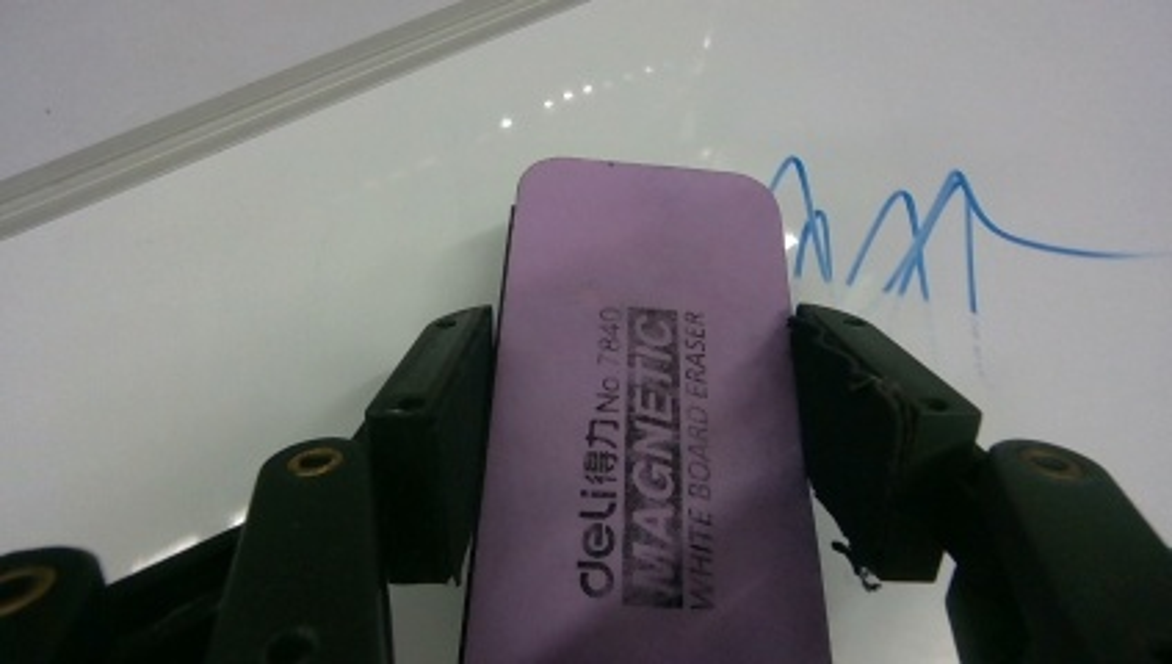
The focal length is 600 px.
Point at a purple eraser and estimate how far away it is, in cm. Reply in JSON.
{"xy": [645, 560], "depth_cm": 7.6}
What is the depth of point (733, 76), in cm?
16.4
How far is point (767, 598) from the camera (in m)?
0.075
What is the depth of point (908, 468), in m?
0.066
